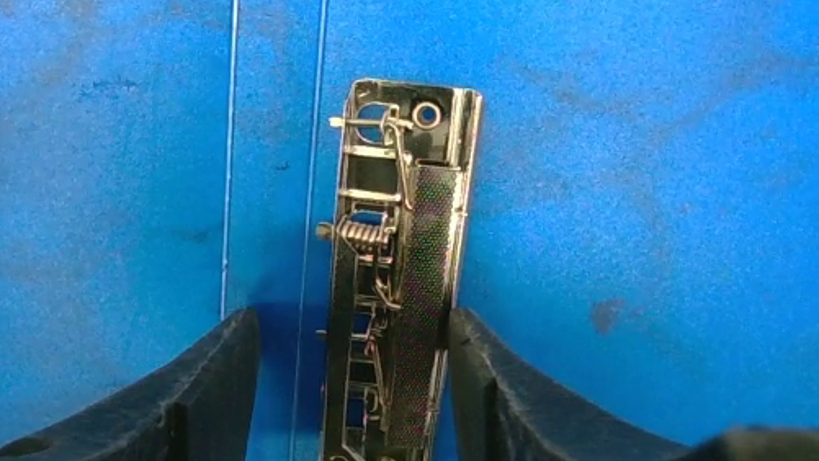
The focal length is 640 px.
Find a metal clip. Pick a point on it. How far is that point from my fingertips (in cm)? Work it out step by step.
Where the fingertips would meet: at (357, 326), depth ≈ 14.9 cm
Metal clip: at (407, 134), depth ≈ 13.5 cm
Forward = object depth − fingertip depth = 13.5 − 14.9 = -1.4 cm
Right of the fingertips ≈ 1.1 cm
Down from the fingertips ≈ -4.2 cm
Distance = √(forward² + right² + down²) = √((-1.4)² + 1.1² + (-4.2)²) = 4.6 cm
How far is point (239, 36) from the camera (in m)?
0.14
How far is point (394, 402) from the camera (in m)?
0.15
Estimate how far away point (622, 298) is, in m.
0.15
